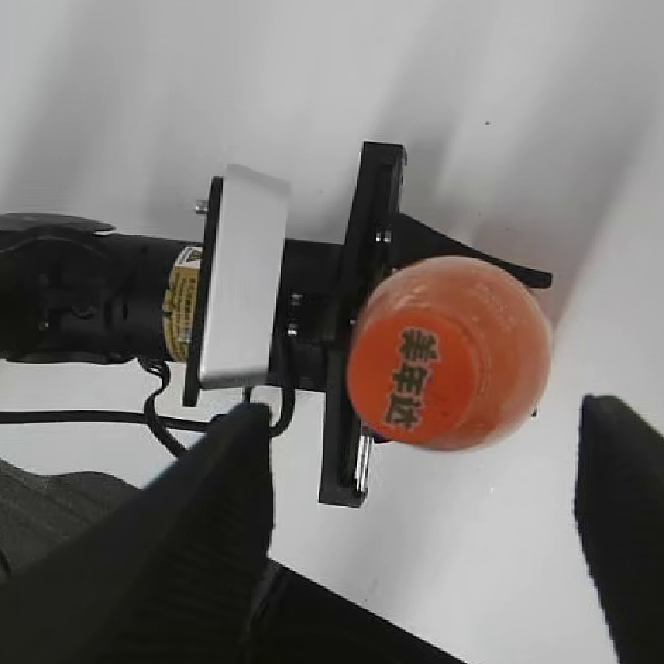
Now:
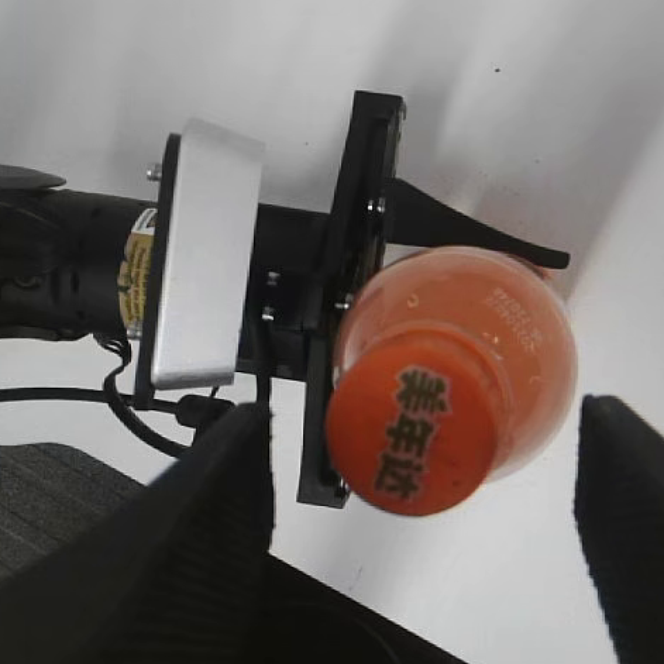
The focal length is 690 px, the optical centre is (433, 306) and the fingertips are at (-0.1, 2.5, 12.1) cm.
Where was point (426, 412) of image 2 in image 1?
[422, 360]
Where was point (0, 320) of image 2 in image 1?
[58, 346]
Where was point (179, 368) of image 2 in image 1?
[222, 367]
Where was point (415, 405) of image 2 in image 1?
[413, 355]
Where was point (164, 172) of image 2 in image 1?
[210, 207]
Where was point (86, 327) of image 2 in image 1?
[132, 351]
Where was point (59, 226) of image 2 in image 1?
[114, 259]
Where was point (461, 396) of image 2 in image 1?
[448, 349]
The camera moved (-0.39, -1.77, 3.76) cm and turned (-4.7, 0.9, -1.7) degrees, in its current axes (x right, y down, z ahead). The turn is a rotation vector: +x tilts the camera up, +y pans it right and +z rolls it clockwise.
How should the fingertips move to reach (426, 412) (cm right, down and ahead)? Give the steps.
Same point in image 1: (422, 360)
Lens distortion: small
Corrected for the turn = (422, 360) rotated by (4.7, -0.9, 1.7) degrees = (410, 303)
Parallax in y = 303 - 412 = -109 px
Pixels from centre = 303 - 306 = -3 px
Depth = (focal length · move down - pixels from centre · move ahead) / parallax = (690 · (-1.77) - (-3) · 3.76) / (-109) = (-1221.3 - (-11.28)) / (-109) = -1210.02 / (-109) = 11.1 cm
Right of the camera = (x - centre x) · depth / focal length = (426 - 433) · 11.1 / 690 = -0.1 cm
Down from the camera = (y - centre y) · depth / focal length = (412 - 306) · 11.1 / 690 = 1.7 cm
From the fingertips = (right, down, depth) - fingertips = (-0.1, 1.7, 11.1) - (-0.1, 2.5, 12.1) = (0.0, -0.8, -1.0) cm
Between the fingers? maybe
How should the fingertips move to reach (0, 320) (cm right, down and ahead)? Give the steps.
Same point in image 1: (58, 346)
Lens distortion: small
Corrected for the turn = (58, 346) rotated by (4.7, -0.9, 1.7) degrees = (44, 278)
Parallax in x = 44 - 0 = 44 px
Pixels from centre = 44 - 433 = -389 px
Depth = (focal length · move right - pixels from centre · move ahead) / parallax = (690 · (-0.39) - (-389) · 3.76) / 44 = (-269.1 - (-1462.64)) / 44 = 1193.54 / 44 = 27.1 cm
Right of the camera ≈ -16.8 cm
Down from the camera ≈ 0.6 cm
From the fingertips = (right, down, depth) - fingertips = (-16.8, 0.6, 27.1) - (-0.1, 2.5, 12.1) = (-16.7, -1.9, 15.0) cm
Between the fingers? no
